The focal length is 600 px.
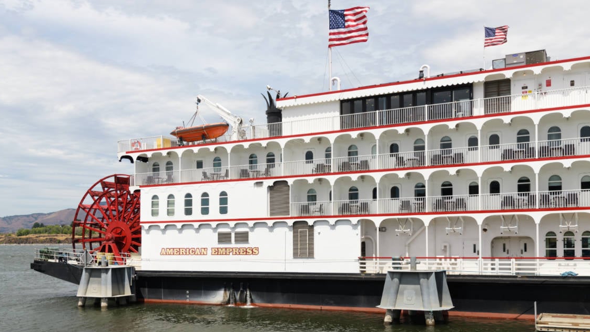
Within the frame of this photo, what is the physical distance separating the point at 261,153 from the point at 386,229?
750 cm

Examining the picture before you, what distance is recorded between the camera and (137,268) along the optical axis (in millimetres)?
30661

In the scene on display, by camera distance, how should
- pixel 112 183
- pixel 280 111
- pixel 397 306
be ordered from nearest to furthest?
pixel 397 306 < pixel 280 111 < pixel 112 183

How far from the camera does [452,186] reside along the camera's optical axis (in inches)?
1004

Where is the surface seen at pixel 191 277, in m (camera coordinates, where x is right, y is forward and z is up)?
(-4.77, 27.36, -5.10)

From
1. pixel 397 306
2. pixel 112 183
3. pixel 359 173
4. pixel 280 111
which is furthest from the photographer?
pixel 112 183

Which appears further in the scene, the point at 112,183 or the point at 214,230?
the point at 112,183

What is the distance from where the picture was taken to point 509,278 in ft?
71.2

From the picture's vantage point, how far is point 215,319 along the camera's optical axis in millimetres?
24336

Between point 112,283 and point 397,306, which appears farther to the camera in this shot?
point 112,283

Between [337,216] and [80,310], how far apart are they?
12837 millimetres

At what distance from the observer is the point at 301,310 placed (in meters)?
25.2

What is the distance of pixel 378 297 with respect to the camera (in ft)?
78.8

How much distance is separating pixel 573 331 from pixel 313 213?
1177cm

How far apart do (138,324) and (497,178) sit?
1576cm

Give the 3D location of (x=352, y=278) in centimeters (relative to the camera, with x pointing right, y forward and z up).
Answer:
(232, 2418, -457)

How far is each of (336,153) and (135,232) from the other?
51.4 feet

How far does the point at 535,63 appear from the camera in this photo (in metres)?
24.7

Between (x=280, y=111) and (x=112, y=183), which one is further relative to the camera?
(x=112, y=183)

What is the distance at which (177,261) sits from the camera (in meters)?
29.4

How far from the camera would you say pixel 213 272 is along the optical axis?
27.9 meters

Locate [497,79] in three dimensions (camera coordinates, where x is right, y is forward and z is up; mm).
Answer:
(8491, 25004, 3634)

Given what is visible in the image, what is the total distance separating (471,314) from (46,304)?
68.8 ft
